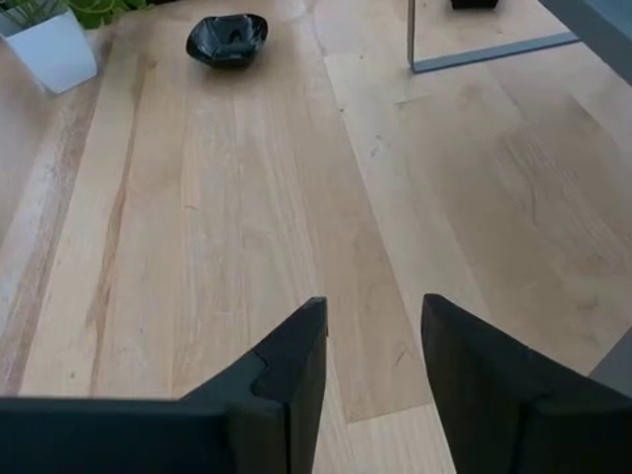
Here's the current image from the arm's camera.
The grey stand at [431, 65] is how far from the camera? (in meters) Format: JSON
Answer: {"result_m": 0.397}
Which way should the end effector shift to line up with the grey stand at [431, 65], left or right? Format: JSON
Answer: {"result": "right"}
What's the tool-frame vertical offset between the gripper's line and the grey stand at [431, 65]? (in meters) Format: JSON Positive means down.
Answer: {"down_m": -0.070}
